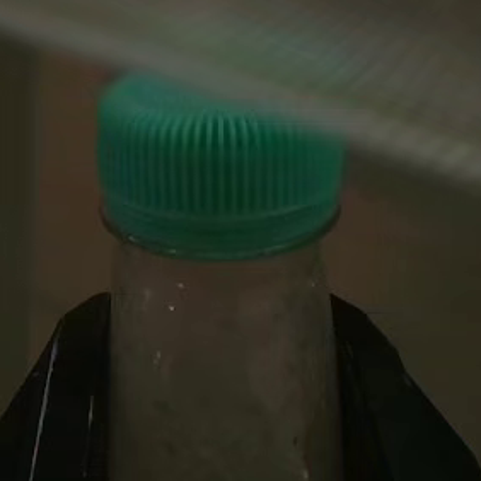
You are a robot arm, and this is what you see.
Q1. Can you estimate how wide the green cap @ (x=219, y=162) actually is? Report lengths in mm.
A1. 17 mm

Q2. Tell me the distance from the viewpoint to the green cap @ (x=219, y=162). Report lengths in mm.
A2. 69 mm

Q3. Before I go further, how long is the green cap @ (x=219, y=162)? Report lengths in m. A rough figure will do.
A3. 0.03 m

